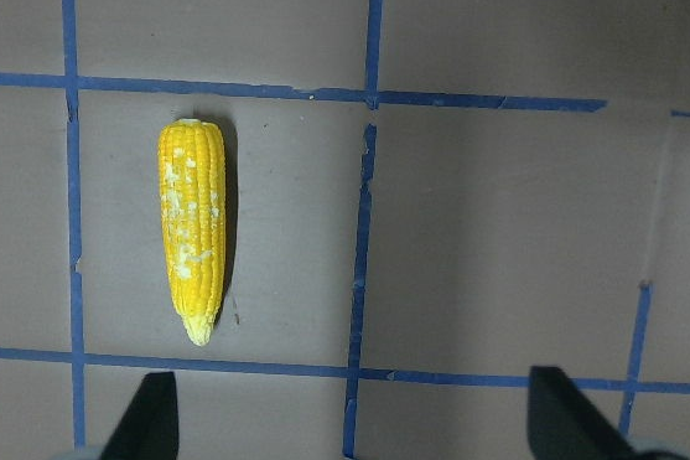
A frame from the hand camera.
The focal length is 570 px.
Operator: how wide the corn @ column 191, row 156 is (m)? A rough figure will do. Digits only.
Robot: 0.05
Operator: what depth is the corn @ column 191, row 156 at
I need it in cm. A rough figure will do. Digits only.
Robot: 42
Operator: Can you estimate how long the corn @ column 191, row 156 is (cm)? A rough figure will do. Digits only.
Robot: 18
